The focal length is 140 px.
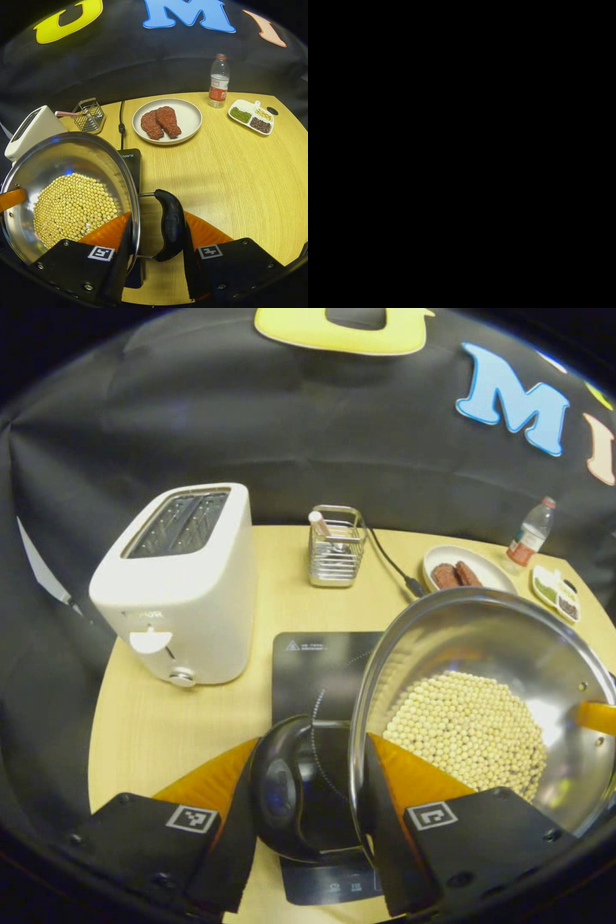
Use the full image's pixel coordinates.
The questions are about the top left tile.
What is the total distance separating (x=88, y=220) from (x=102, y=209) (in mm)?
32

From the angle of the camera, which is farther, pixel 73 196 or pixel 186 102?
pixel 186 102

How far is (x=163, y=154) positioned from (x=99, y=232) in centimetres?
28.1

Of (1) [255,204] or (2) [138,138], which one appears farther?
(2) [138,138]

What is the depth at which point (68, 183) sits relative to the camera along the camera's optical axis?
0.210m

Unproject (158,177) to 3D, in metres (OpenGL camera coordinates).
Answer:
(0.010, -0.061, -0.313)

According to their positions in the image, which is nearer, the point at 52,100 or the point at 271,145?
the point at 271,145

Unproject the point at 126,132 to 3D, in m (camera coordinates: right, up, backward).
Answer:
(-0.088, 0.079, -0.421)

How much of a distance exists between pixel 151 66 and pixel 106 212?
53.0 cm

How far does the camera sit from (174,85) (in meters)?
0.494

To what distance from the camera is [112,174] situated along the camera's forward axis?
0.603ft

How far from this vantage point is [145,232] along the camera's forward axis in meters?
0.230

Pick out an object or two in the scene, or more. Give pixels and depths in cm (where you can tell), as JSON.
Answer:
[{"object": "divided dish", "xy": [251, 117], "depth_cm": 35.1}, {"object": "cooktop", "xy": [132, 160], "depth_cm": 28.6}, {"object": "cable", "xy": [121, 125]}, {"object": "bottle", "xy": [218, 83], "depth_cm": 34.6}, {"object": "pot", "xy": [66, 158], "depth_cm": 21.0}, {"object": "wooden table", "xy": [242, 179], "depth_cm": 26.6}]

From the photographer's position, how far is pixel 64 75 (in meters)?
0.358

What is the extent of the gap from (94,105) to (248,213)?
0.535 meters

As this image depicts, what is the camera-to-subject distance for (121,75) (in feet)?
1.440

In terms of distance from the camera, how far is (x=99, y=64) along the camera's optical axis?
0.378 m

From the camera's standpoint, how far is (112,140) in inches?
15.93
